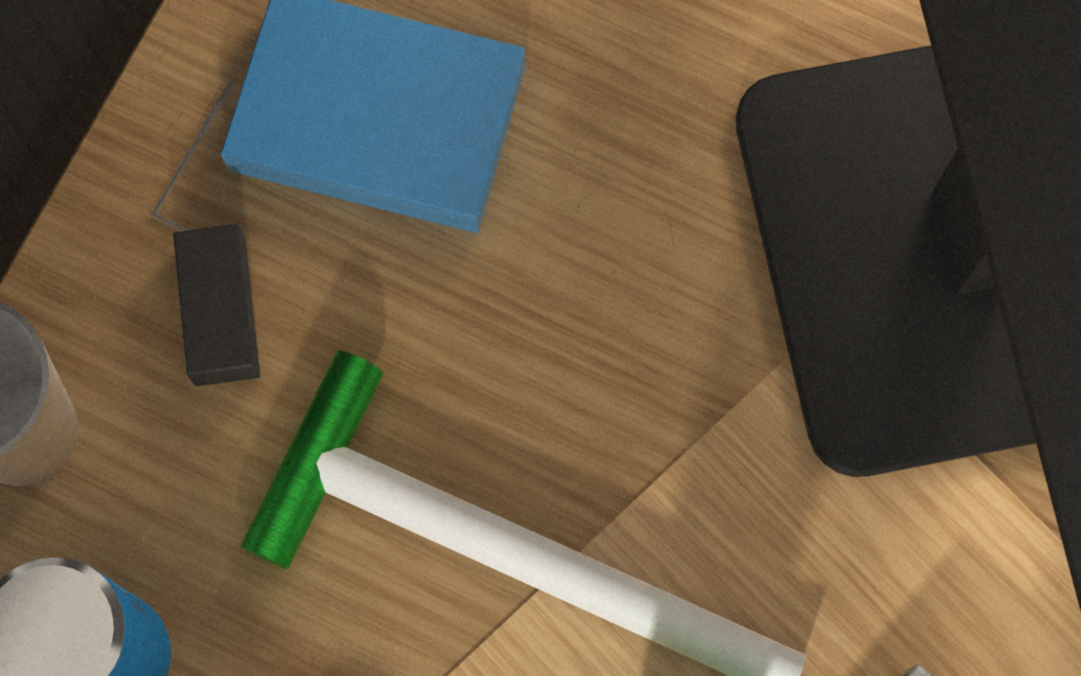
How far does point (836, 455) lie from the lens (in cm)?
101.6

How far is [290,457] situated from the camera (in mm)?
1003

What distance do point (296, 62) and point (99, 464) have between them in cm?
23.2

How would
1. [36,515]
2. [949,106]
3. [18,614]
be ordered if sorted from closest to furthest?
[18,614] → [949,106] → [36,515]

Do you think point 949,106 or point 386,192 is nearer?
point 949,106

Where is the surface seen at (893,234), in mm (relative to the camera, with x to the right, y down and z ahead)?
(184, -54, 1045)

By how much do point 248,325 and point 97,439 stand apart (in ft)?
0.33

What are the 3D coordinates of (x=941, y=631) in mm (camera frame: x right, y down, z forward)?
(200, 147, 1003)

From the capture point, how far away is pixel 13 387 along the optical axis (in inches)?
40.71

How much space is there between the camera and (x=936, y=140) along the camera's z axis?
105.8 cm

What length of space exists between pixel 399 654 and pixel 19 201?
32.8 centimetres

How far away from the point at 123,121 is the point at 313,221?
11.8 cm

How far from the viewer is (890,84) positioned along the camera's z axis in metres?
1.07

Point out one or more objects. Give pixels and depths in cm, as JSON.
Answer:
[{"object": "hammer", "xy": [480, 534], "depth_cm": 99.1}, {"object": "block", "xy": [216, 305], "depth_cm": 102.1}]

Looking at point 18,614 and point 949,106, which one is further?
point 949,106

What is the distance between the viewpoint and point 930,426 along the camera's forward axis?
3.344ft

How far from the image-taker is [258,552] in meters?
0.99

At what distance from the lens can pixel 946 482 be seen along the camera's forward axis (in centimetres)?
102.2
